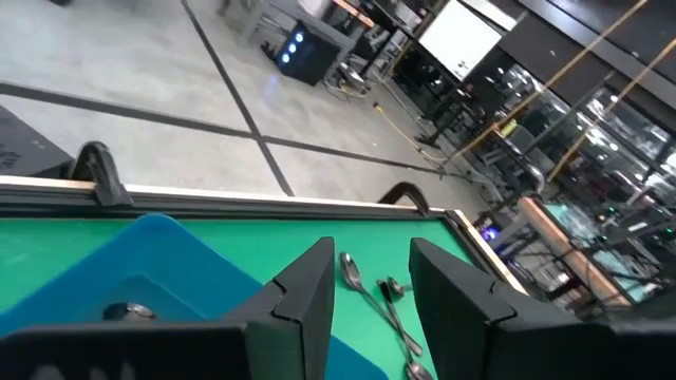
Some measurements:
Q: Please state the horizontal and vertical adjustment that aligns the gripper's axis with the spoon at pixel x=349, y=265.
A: left 0.1 centimetres; down 19.4 centimetres
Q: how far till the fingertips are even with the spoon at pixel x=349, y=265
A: 30.5 centimetres
